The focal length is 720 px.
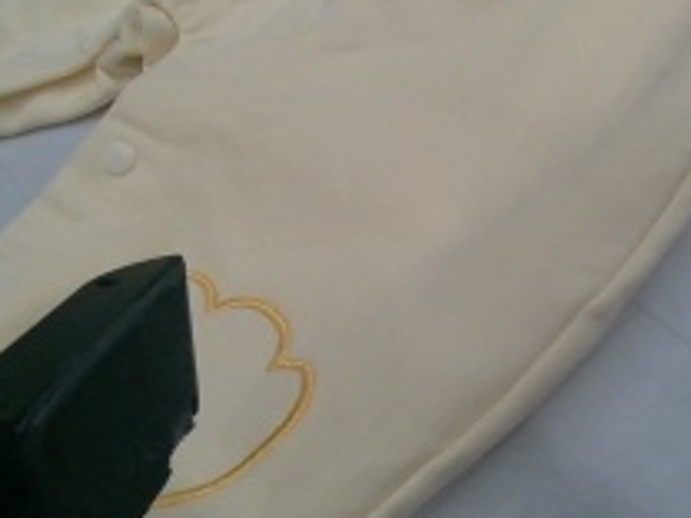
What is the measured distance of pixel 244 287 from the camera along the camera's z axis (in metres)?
0.19

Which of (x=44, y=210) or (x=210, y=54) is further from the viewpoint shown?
(x=210, y=54)

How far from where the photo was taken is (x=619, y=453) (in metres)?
0.15

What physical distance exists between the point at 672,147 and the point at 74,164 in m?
0.16

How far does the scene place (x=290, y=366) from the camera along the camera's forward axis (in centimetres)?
17.4

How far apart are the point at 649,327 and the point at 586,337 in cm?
1.5

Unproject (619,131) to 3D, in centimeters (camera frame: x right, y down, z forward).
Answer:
(7.5, -3.5, 19.0)

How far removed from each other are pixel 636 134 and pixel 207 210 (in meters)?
0.12

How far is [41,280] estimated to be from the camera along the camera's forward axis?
189 millimetres

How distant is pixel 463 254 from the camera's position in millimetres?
185

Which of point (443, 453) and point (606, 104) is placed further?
point (606, 104)

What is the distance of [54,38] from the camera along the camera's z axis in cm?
25.4

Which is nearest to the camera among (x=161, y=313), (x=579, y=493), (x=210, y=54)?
(x=161, y=313)

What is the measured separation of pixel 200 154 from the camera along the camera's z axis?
202 millimetres

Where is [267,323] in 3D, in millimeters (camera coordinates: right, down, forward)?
(-18, 16, 181)

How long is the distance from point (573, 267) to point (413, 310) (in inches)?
1.63

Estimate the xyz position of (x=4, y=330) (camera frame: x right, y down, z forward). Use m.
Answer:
(-0.081, 0.017, 0.184)

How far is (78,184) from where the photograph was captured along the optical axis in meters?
0.20

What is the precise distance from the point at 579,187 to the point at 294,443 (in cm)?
9.8

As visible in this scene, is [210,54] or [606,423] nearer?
[606,423]

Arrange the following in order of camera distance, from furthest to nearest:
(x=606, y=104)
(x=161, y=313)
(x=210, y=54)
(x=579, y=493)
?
(x=210, y=54)
(x=606, y=104)
(x=579, y=493)
(x=161, y=313)

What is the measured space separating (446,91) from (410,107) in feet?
0.04

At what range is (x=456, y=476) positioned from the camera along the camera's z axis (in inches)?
6.04
